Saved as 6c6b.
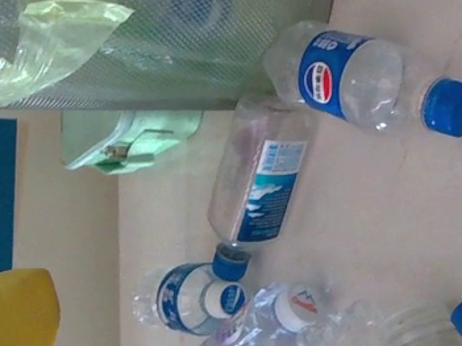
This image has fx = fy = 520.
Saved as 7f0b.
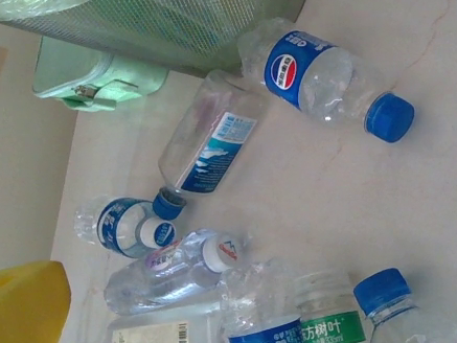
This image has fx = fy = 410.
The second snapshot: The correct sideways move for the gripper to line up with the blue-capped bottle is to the right.
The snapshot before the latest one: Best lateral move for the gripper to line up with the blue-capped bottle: right.
